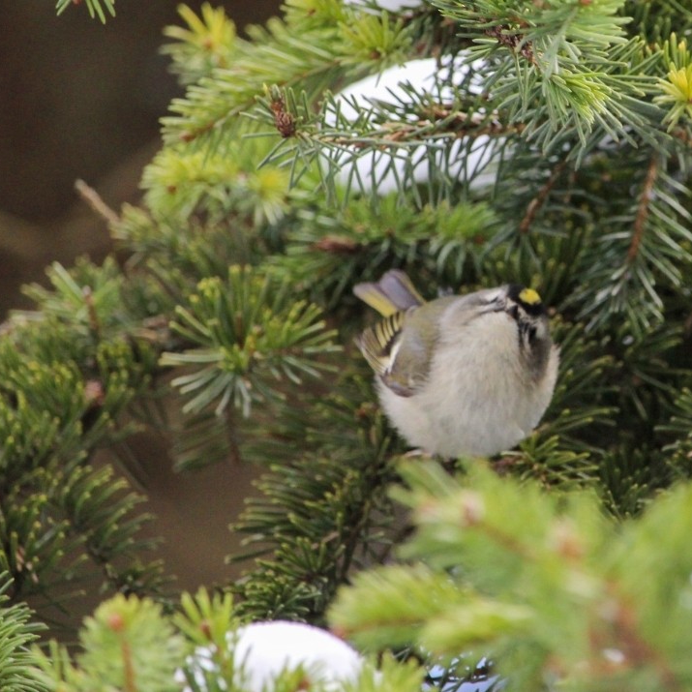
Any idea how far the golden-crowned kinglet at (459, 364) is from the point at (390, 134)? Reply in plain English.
Somewhere around 14.5cm.
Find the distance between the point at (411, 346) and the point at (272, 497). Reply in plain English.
~10.4cm
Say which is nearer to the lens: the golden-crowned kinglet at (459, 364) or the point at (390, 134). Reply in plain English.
Pretty sure it's the point at (390, 134).
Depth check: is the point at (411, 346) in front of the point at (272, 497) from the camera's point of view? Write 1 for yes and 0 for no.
0
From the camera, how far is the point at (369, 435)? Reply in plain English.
It's roughly 48.9cm from the lens.
